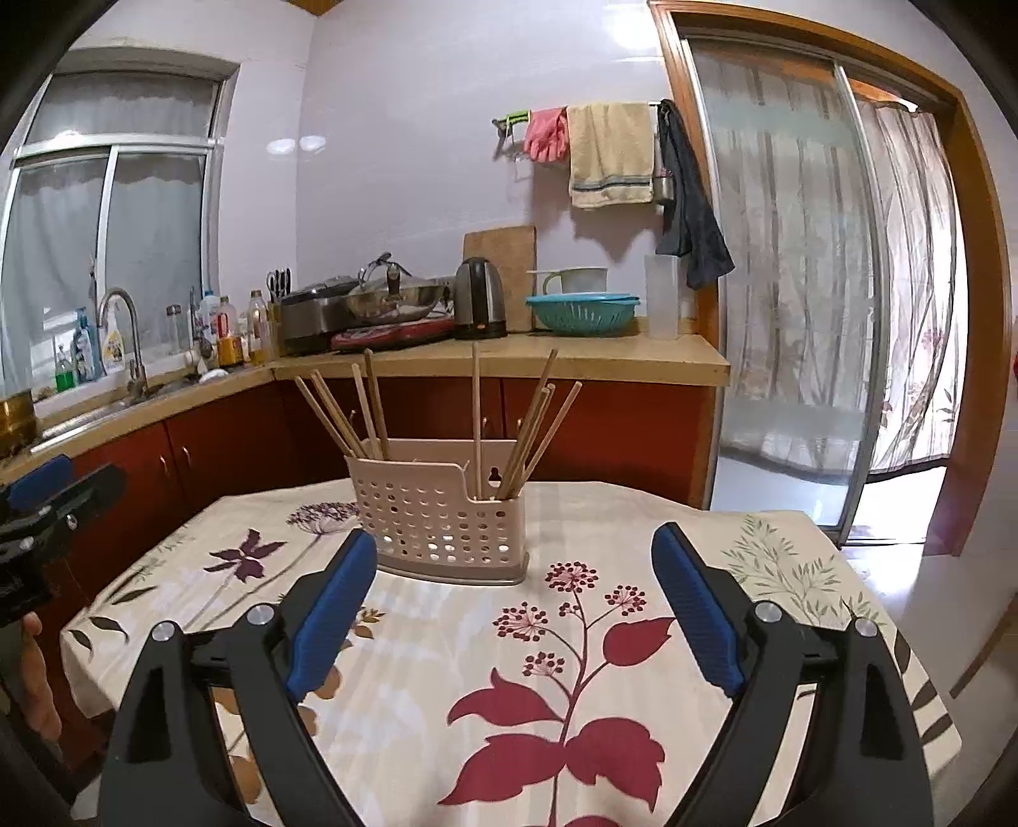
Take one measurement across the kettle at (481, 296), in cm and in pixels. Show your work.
Real size ≈ 13.7 cm
Opposite edges: (453, 299), (503, 295)
Size in the image = √((503 - 453)² + (299 - 295)²) = 50 px
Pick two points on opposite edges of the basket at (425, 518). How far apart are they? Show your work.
Real size ≈ 15.7 cm
Opposite edges: (437, 440), (437, 581)
Size in the image = 581 - 440 = 141 px
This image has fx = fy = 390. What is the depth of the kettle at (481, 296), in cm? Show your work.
Depth = focal length · real size / size in the image = 390 · 13.7 / 50 = 106.9 cm
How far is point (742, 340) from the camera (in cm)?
121.6
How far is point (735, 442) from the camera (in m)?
1.325
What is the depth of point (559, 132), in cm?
90.7
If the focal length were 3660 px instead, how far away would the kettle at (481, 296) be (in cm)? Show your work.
Depth = focal length · real size / size in the image = 3660 · 13.7 / 50 = 1002.8 cm
